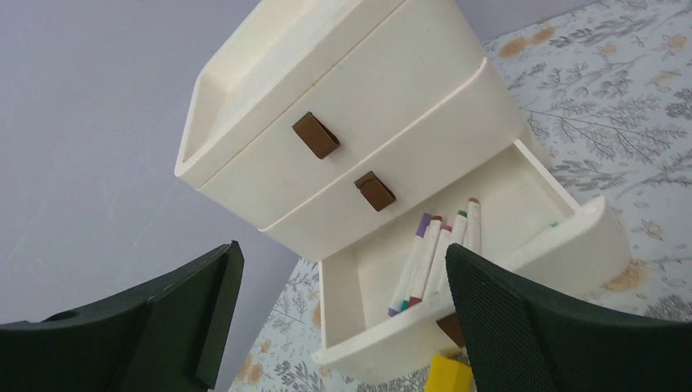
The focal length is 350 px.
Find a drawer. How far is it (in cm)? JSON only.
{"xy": [373, 94], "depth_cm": 26.4}
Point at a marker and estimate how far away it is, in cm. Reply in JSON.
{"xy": [400, 298], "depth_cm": 36.2}
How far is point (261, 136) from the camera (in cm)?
28.4
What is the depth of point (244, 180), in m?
0.315
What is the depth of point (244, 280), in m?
0.571
